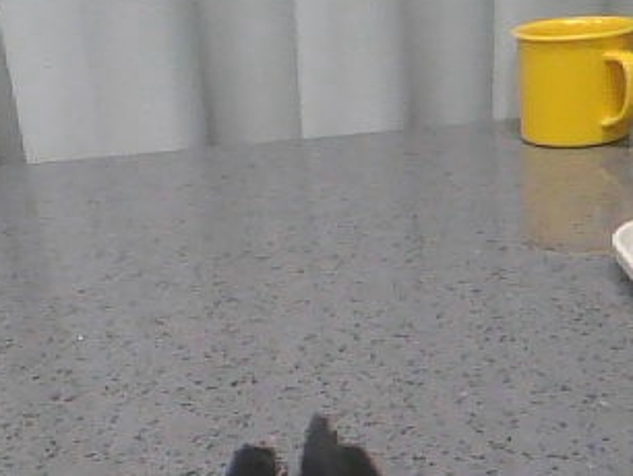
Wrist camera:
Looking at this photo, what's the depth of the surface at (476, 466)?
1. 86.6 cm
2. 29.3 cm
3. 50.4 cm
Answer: 2
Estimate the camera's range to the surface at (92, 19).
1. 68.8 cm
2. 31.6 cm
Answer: 1
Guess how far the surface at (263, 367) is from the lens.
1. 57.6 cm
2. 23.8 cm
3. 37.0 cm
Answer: 3
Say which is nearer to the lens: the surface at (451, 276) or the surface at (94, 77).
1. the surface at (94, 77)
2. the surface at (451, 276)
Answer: 2
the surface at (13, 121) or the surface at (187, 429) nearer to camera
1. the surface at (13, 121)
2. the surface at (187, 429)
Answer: 2
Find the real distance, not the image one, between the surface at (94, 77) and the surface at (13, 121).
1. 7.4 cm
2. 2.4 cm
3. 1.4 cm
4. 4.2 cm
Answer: 1
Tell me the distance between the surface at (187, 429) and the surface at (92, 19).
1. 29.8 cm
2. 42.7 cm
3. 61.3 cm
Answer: 2
